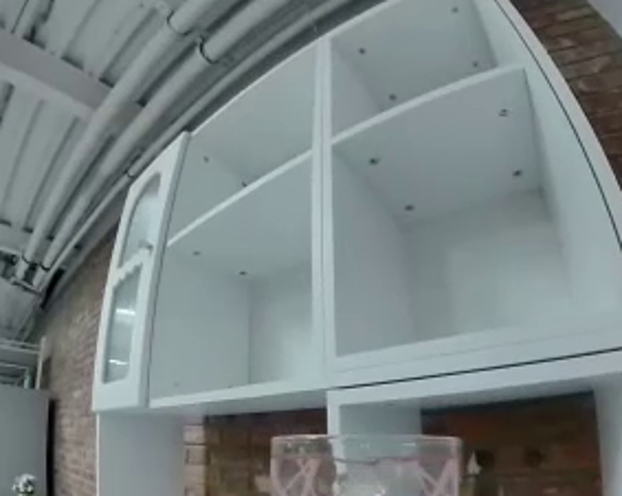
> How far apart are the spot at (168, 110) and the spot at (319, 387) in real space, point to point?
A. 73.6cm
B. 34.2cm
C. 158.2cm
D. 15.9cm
C.
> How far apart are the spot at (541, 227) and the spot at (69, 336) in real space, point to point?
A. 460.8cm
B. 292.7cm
B.
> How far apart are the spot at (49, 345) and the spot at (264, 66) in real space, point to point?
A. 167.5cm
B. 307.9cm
B.
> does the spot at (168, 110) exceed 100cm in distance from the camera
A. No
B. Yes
B.
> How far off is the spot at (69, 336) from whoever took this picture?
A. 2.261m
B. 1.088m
A.
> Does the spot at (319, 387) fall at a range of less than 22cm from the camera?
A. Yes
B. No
B.
